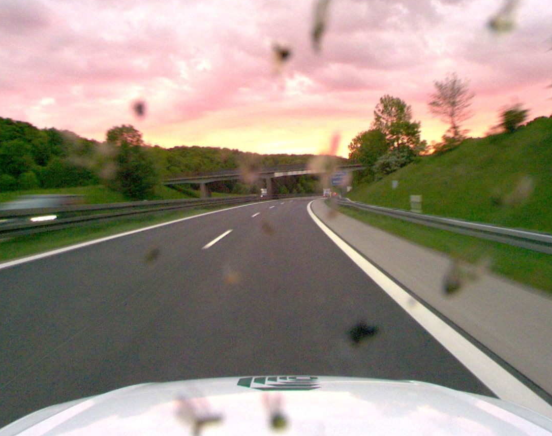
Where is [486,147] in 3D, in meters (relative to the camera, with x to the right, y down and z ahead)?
(15.49, -5.21, 36.31)

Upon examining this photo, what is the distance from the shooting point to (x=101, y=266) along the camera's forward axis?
410 inches

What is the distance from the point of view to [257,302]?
22.5 feet

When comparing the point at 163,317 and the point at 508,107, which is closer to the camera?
the point at 163,317

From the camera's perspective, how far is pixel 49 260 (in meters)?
11.4

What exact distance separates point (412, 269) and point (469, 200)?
13.3 meters

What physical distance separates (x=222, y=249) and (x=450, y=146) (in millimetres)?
40578

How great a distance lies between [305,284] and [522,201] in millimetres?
12363

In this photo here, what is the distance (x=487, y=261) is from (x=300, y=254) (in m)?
4.25

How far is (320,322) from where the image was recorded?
5833 mm

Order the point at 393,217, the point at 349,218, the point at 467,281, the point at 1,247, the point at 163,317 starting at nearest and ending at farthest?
1. the point at 163,317
2. the point at 467,281
3. the point at 1,247
4. the point at 393,217
5. the point at 349,218

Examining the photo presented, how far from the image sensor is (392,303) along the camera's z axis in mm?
6844

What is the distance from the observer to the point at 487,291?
291 inches

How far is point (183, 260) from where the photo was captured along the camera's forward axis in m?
11.2

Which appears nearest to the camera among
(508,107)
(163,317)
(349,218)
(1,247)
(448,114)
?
(163,317)

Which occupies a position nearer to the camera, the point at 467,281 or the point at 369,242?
the point at 467,281

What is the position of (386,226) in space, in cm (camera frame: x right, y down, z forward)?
(434, 29, 1949)

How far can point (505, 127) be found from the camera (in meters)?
35.3

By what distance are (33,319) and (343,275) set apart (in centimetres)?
510

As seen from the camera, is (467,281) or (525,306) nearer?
(525,306)

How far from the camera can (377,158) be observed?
72.1 m

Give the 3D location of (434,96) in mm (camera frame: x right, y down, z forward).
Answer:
(15946, -12126, 49307)

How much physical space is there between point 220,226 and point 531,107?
2544 centimetres
